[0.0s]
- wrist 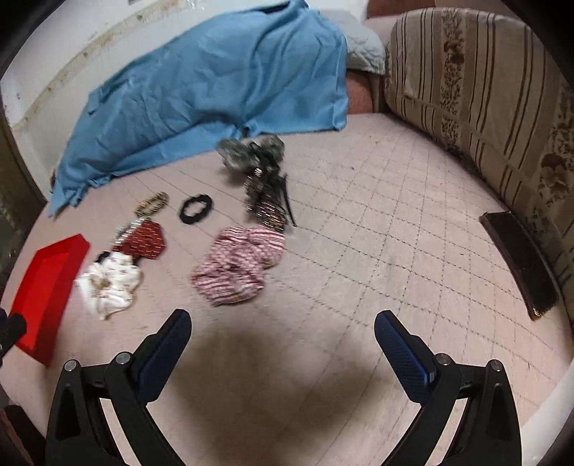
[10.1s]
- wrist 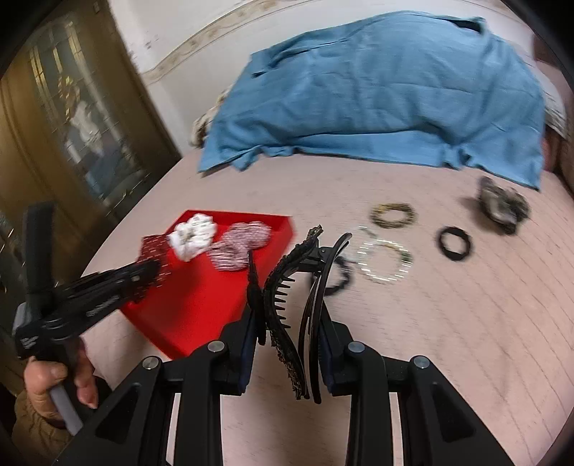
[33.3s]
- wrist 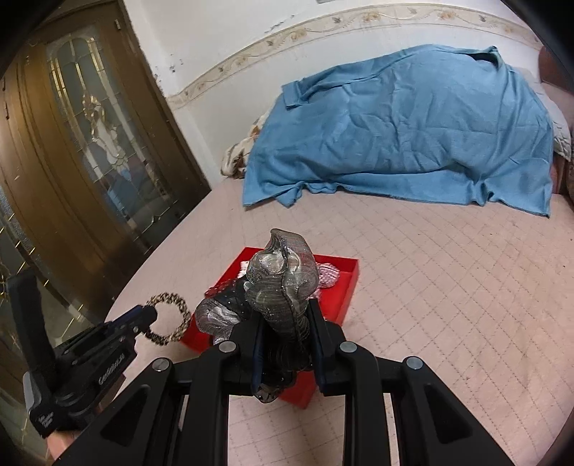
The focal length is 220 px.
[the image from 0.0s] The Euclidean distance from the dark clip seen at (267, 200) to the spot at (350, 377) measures 18.7 cm.
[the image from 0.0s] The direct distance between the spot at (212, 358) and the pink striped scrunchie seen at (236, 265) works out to 8.2 cm.
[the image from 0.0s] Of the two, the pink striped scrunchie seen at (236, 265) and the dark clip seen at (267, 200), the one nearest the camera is the pink striped scrunchie.
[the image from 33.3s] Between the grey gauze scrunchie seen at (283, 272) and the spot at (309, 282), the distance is 1.2 cm.
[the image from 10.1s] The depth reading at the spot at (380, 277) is 23.6 cm.
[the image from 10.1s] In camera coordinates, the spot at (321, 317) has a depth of 9.6 cm.
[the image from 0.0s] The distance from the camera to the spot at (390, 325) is 8.9 cm.
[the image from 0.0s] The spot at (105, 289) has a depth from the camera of 18.7 cm.
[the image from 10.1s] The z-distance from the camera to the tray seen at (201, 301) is 27.8 cm.
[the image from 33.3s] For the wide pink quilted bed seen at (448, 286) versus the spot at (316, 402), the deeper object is the wide pink quilted bed seen at (448, 286).
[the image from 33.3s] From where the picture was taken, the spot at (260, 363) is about 7.4 cm away.
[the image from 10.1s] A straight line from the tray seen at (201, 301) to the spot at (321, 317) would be 22.7 cm long.
